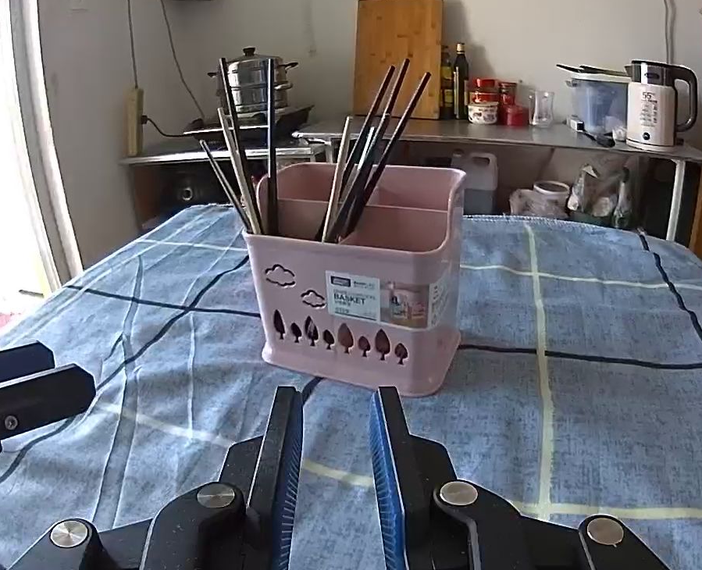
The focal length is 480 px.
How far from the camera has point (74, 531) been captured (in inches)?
2.46

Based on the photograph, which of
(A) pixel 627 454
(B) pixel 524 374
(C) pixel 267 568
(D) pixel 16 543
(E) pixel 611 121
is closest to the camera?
(C) pixel 267 568

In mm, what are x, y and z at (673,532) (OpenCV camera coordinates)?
(180, 137, 195)

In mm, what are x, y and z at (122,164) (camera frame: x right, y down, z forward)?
(-782, -415, 1483)

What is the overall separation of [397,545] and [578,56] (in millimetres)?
1728

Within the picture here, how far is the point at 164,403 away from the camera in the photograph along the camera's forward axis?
0.333 m

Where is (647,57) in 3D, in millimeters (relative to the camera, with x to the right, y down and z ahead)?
(1035, -780, 1295)

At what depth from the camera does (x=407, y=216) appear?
331mm

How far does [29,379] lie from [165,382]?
0.728 feet

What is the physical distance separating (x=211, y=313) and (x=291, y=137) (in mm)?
1117

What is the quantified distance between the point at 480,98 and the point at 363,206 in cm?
133.5

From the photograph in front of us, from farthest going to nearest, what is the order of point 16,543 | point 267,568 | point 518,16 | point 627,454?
point 518,16 → point 627,454 → point 16,543 → point 267,568

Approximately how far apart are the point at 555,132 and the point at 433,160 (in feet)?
1.444

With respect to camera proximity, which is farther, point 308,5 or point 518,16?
point 308,5

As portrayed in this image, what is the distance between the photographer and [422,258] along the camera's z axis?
0.290m

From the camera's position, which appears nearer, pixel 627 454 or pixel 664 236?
pixel 627 454

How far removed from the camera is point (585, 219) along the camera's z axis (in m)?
1.430

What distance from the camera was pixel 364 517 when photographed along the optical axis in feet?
0.790

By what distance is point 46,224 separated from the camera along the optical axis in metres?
1.322

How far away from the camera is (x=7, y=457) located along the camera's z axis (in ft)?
0.877

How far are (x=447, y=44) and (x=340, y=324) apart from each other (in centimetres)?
149.0

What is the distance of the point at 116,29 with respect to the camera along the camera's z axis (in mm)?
1327

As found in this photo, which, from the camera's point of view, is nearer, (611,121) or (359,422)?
(359,422)
